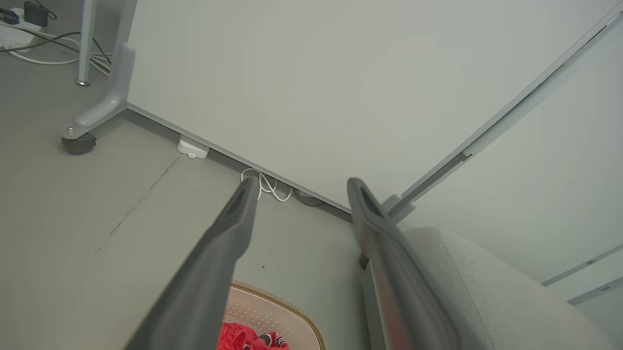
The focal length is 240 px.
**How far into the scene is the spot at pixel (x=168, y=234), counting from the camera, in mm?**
roughly 559 millimetres

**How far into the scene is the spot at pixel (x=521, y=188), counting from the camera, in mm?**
roughly 856 millimetres

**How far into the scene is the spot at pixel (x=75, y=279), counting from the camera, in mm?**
roughly 407 millimetres

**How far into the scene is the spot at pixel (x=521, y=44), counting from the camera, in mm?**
roughly 581 millimetres

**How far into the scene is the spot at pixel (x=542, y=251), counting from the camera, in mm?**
roughly 1077 millimetres

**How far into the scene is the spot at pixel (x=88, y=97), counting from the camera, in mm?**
roughly 700 millimetres

